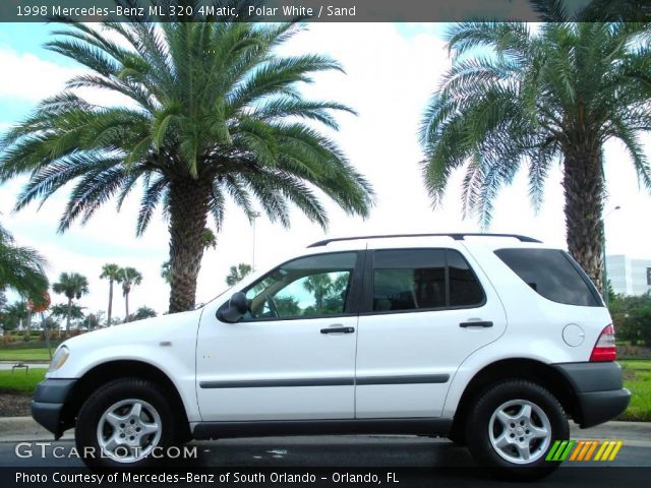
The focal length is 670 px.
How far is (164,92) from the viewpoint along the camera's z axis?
44.3 ft

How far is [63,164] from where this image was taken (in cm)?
1393

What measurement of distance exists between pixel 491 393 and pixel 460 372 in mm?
318

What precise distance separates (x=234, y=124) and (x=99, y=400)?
8805 millimetres

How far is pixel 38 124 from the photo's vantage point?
1348 centimetres

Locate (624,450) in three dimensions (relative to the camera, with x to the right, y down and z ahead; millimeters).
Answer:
(3136, 2175, 7074)

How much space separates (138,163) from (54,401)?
880 centimetres

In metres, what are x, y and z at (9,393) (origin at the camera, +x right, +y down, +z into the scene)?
(-5.59, 2.65, 11.91)

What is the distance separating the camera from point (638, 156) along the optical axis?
12.2 meters

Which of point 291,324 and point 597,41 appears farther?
point 597,41

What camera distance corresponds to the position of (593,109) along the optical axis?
40.0ft

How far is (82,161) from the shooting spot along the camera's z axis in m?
14.0

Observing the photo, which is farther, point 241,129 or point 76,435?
point 241,129

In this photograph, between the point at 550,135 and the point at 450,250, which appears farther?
the point at 550,135

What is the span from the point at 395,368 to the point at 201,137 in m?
8.35

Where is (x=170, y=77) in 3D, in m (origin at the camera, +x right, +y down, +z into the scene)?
(-3.12, -3.34, 13.52)

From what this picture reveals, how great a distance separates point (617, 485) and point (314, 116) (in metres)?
10.6

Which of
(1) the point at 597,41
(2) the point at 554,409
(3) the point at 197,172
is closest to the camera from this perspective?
(2) the point at 554,409

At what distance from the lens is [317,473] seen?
6.02m

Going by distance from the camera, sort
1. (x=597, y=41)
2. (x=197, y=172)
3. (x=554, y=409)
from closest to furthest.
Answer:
(x=554, y=409) → (x=597, y=41) → (x=197, y=172)

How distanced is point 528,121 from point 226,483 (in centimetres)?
911

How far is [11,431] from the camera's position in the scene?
8234 mm

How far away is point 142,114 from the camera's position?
44.4ft
